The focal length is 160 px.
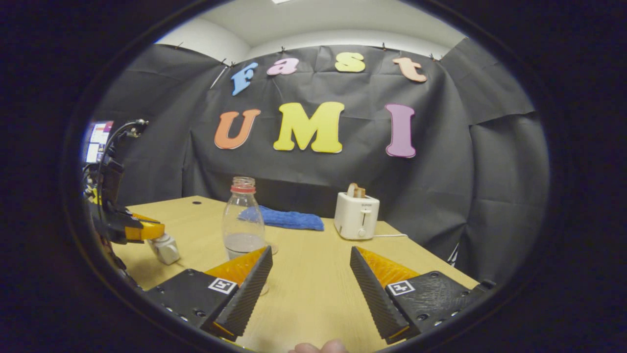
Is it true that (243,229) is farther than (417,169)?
No

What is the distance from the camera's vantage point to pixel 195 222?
18.47 inches

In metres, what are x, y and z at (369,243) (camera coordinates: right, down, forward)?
(0.189, 0.249, 0.484)

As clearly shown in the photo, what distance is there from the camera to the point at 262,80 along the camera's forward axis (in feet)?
3.12

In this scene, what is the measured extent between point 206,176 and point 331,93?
3.438ft

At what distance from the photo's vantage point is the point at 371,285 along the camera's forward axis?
0.250ft

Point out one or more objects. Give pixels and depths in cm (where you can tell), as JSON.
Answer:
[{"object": "bottle", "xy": [243, 220], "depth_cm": 17.8}, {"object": "small white teapot", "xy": [165, 249]}]

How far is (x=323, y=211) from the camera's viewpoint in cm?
77.7

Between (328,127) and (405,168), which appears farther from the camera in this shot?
(328,127)

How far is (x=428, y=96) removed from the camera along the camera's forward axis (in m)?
0.59

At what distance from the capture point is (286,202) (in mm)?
802

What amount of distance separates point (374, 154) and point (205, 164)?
1.09 metres

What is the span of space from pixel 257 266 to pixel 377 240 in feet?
1.68

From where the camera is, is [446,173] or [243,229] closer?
[243,229]

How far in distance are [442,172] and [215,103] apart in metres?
1.72

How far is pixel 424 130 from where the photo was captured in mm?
607

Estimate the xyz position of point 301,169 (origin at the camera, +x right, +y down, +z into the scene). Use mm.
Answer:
(-71, -62, 788)

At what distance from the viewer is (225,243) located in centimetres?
17.4
